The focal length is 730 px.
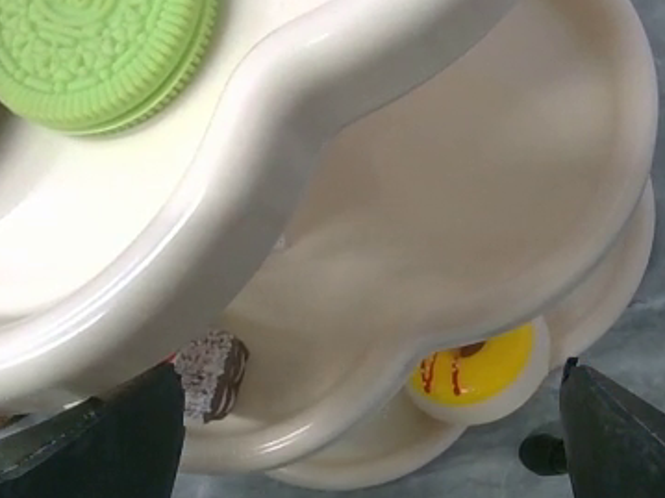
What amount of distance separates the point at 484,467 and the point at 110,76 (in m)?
0.276

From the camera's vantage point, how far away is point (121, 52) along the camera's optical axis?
122mm

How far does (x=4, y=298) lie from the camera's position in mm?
132

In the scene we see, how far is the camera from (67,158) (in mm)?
131

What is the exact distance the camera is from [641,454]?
9.4cm

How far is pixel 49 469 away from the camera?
0.311ft

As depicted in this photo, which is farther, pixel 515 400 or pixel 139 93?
pixel 515 400

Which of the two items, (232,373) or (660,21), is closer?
(232,373)

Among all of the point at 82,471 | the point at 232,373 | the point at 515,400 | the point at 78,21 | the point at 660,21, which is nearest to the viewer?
the point at 82,471

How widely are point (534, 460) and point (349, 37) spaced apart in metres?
0.268

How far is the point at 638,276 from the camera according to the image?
12.90 inches

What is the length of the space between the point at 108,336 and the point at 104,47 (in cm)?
4.7

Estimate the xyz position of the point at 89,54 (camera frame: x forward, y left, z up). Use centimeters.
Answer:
(12.4, 3.9, 3.2)

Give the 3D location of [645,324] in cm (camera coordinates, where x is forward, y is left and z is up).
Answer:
(33.5, -15.0, -3.6)

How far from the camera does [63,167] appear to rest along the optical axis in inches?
5.17

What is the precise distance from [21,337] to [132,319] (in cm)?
1.8

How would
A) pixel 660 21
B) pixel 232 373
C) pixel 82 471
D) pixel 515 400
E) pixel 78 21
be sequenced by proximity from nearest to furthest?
pixel 82 471 → pixel 78 21 → pixel 232 373 → pixel 515 400 → pixel 660 21

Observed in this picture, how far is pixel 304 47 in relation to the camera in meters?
0.108

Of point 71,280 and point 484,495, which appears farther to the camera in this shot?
point 484,495

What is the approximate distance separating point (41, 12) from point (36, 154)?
24 mm

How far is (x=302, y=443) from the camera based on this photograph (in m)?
0.216

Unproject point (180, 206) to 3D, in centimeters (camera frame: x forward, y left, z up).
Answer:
(11.1, 2.2, 0.6)

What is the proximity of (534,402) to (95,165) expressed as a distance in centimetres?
26.7
